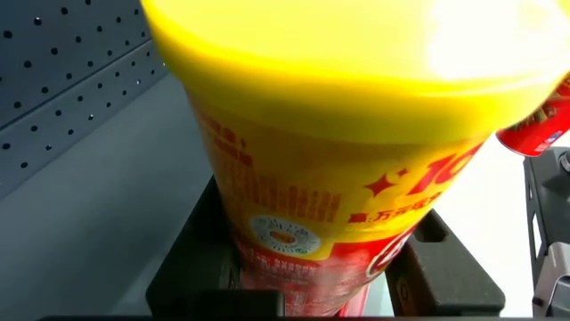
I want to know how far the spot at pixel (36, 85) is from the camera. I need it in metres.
0.255 metres

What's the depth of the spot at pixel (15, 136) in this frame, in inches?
9.8 inches

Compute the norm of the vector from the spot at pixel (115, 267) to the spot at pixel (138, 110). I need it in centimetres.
19.2 centimetres

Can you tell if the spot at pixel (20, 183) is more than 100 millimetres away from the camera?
Yes

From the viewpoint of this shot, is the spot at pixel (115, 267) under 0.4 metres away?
Yes

